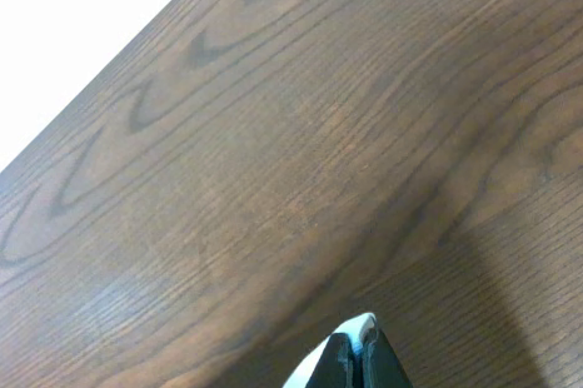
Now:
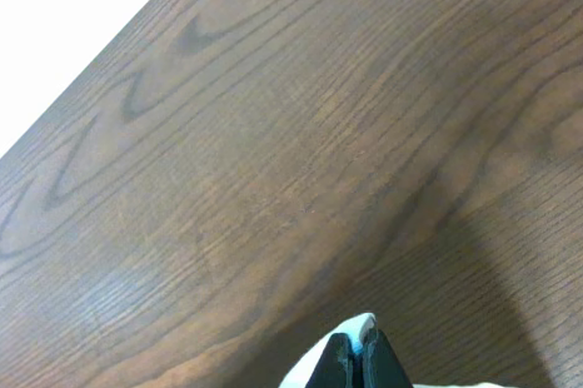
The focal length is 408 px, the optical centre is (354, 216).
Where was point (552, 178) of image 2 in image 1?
[552, 195]
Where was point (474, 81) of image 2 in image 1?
[477, 99]
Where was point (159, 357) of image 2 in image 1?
[160, 367]
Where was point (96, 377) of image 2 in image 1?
[97, 386]
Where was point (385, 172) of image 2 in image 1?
[388, 186]
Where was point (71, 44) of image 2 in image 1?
[80, 56]
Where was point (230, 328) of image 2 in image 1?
[232, 339]
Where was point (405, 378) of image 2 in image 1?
on the gripper
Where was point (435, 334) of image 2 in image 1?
[436, 349]
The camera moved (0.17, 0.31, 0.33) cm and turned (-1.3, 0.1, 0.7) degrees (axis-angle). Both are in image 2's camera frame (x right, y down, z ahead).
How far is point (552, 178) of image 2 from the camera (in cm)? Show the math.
In image 1: (552, 195)
Lens distortion: small
Corrected for the turn = (552, 195) rotated by (1.3, -0.1, -0.7) degrees = (551, 183)
Parallax in y = 183 - 178 = 5 px, too small to triangulate
Estimated depth ≈ 23.0 cm
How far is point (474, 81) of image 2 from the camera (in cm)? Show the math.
In image 1: (477, 99)
Lens distortion: small
Corrected for the turn = (477, 99) rotated by (1.3, -0.1, -0.7) degrees = (476, 87)
Parallax in y = 87 - 81 = 6 px, too small to triangulate
Estimated depth ≈ 25.5 cm
